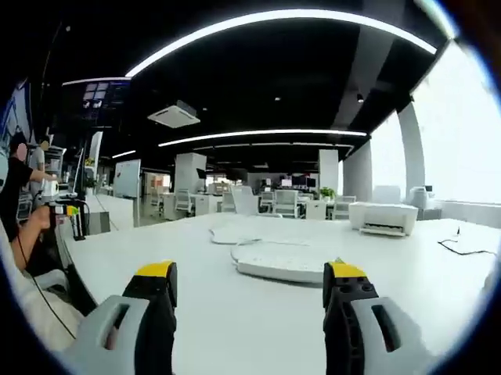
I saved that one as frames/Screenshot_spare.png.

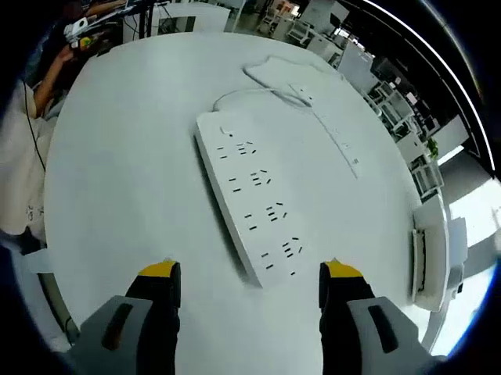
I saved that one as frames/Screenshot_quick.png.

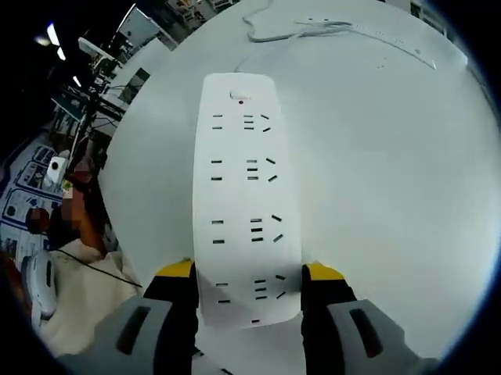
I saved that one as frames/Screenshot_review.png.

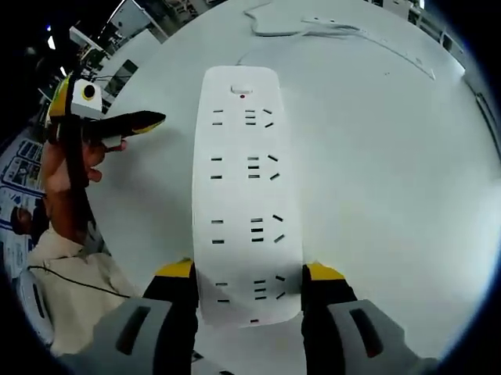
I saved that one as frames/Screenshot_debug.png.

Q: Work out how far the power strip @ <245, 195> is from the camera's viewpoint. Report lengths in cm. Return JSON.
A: {"result_cm": 10.0}
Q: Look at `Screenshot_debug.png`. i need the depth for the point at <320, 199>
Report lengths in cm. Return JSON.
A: {"result_cm": 12.8}
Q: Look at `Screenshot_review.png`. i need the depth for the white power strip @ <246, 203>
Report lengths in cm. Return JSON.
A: {"result_cm": 9.7}
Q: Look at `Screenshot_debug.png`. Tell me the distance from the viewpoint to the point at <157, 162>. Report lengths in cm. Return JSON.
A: {"result_cm": 18.9}
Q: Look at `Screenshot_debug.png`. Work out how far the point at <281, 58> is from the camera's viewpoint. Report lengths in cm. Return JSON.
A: {"result_cm": 17.1}
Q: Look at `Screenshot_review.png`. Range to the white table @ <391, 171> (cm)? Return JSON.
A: {"result_cm": 10.6}
